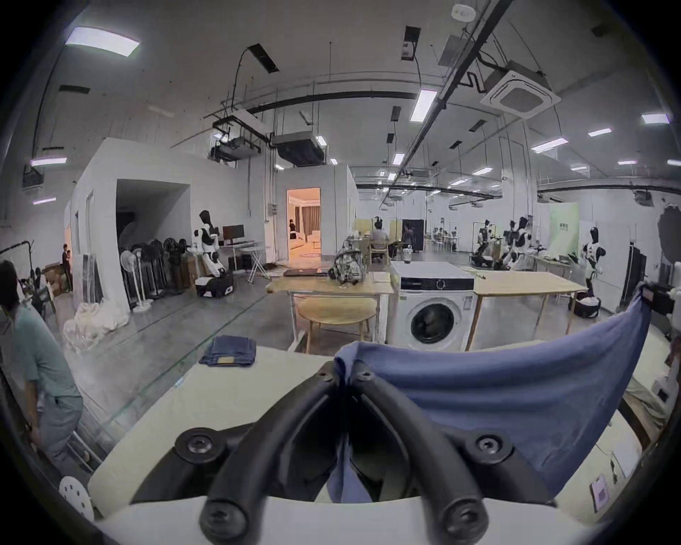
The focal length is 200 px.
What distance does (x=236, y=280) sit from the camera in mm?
4455

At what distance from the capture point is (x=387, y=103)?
4.782m

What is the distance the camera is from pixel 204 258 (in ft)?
10.209

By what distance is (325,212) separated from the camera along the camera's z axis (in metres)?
6.113

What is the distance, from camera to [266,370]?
0.808 meters

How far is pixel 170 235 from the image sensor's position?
384.8 centimetres

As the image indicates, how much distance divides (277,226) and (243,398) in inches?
246.64

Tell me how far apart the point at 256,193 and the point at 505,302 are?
268.06 inches

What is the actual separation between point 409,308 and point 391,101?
652.4 cm

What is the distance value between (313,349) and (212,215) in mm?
4516

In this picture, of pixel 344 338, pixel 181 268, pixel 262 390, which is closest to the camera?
pixel 262 390

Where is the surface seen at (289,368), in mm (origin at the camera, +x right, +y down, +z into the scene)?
(-237, 438, 847)

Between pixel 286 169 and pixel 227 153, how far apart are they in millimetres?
2041

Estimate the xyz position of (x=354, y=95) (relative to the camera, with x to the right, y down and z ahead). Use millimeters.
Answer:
(256, -3229, 2752)

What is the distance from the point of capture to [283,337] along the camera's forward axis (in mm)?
2064

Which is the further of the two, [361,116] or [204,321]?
[361,116]

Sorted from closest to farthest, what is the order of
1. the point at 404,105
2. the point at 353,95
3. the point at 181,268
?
1. the point at 353,95
2. the point at 181,268
3. the point at 404,105

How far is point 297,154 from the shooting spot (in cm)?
478.8

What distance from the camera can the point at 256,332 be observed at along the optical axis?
2.159 metres

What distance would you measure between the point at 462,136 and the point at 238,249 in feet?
30.894

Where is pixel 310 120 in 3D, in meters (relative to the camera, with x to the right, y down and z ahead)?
(-1.088, -5.538, 5.956)

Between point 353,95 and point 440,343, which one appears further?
point 353,95

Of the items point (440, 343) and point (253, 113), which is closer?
point (440, 343)
